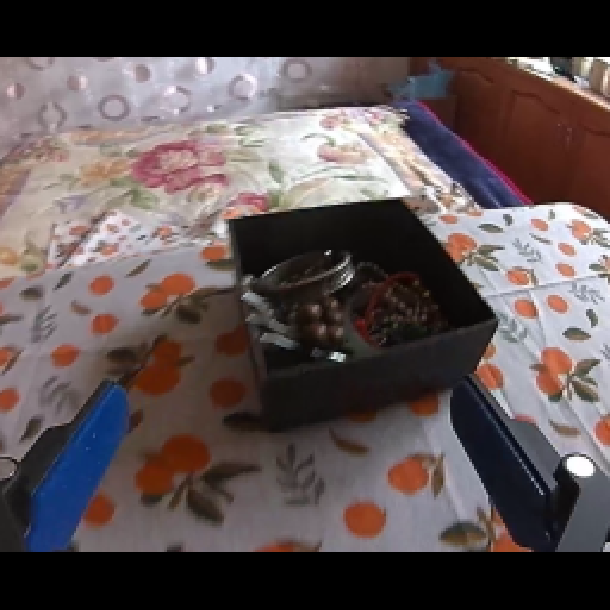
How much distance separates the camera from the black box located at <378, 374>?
7.8 inches

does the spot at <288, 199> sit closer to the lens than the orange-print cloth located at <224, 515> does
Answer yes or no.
No

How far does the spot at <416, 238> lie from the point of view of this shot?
10.6 inches

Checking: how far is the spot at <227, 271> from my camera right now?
12.2 inches

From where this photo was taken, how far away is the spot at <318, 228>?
11.0 inches

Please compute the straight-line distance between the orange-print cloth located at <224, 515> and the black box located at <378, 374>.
4.1 inches

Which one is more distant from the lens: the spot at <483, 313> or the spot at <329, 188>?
The spot at <329, 188>

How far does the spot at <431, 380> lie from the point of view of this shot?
8.6 inches

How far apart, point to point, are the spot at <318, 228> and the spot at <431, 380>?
5.0 inches

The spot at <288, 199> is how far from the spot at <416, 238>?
26.2 inches

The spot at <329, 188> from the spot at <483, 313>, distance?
30.5 inches

